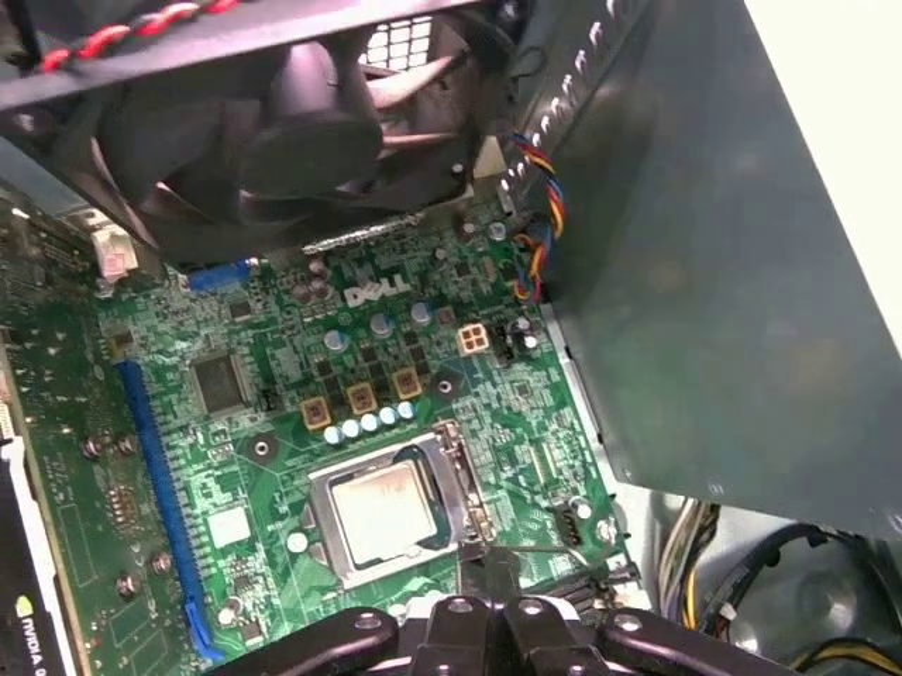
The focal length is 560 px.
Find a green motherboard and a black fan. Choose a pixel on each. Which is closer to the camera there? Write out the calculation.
Green motherboard: at (317, 380), depth ≈ 22.2 cm
Black fan: at (258, 154), depth ≈ 12.2 cm
Comparison: 12.2 < 22.2
Closer to the camera: black fan
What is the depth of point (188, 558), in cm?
20.1
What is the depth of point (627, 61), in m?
0.143
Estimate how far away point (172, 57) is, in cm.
8.6
